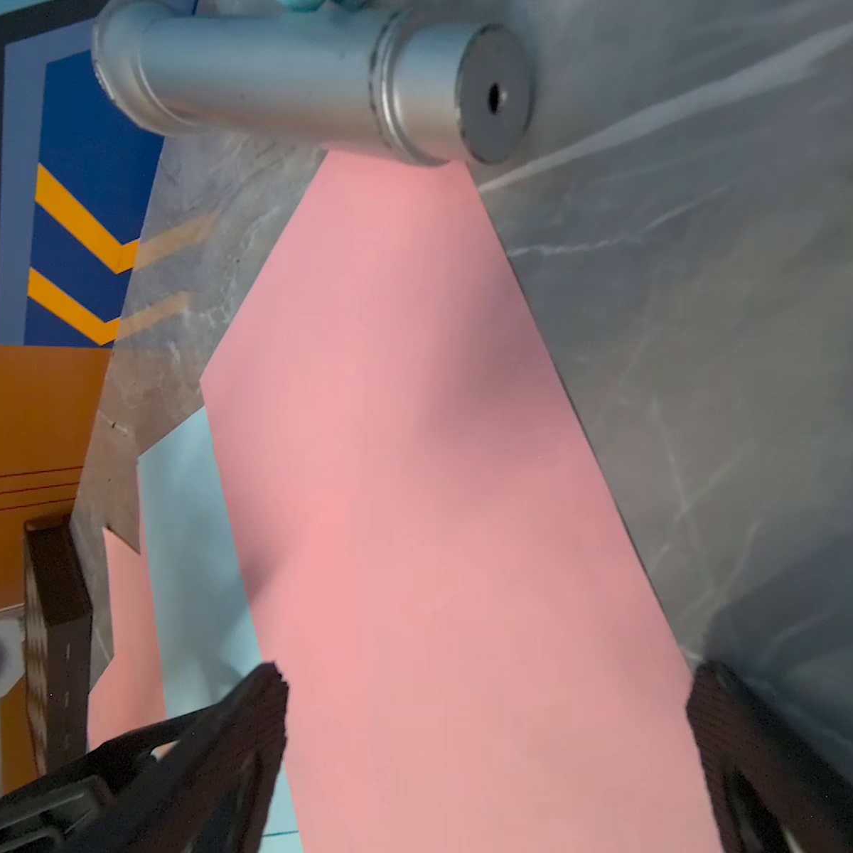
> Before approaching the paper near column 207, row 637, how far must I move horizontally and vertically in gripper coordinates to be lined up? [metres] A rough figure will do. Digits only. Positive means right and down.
[-0.17, 0.15]
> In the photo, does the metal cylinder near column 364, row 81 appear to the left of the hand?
Yep
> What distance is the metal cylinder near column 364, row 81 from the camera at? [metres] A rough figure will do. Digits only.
0.11
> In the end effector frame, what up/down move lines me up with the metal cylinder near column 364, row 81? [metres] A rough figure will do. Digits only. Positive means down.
-0.10
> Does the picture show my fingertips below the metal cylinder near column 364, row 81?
Yep
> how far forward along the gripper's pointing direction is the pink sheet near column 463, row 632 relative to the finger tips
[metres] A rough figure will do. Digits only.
0.04
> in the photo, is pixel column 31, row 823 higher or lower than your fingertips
Lower
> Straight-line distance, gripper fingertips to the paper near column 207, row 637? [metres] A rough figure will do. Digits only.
0.27
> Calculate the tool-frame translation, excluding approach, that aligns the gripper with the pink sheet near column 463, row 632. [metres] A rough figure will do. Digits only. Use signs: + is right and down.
[-0.01, 0.03]
